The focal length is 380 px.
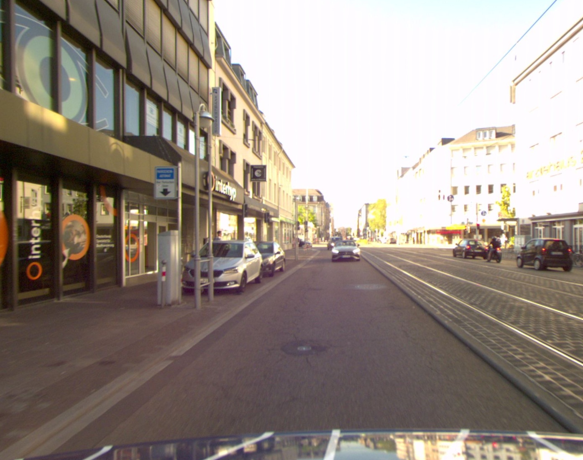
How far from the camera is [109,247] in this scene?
1197 centimetres

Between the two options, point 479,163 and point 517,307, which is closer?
point 517,307

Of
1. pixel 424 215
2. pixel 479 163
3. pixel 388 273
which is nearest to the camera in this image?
pixel 388 273

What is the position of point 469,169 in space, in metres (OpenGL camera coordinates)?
(28.85, 9.76, -58.36)

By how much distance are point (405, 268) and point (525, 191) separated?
829 inches

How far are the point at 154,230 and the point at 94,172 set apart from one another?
935cm

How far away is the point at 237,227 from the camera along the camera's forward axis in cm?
2440

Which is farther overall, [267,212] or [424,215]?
[424,215]

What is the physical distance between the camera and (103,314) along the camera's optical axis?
8772 millimetres

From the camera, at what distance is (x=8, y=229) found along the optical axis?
827 centimetres

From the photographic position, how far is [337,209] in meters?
72.0

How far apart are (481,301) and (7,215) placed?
1028 cm

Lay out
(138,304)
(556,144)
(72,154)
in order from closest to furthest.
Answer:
1. (72,154)
2. (138,304)
3. (556,144)

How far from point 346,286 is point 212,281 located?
4.95 m

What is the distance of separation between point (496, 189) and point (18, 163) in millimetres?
61376

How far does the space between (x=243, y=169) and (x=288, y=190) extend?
22114 mm

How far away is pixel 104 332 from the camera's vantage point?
7114 millimetres

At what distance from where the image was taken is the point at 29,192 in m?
10.4

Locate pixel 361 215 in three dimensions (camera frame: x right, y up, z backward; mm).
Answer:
(13684, 2581, -70504)

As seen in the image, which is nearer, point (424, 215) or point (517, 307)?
point (517, 307)

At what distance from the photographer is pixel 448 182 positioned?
197ft

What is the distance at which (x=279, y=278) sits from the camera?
15.9m

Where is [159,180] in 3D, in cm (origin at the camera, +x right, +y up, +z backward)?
(-285, 109, -894)
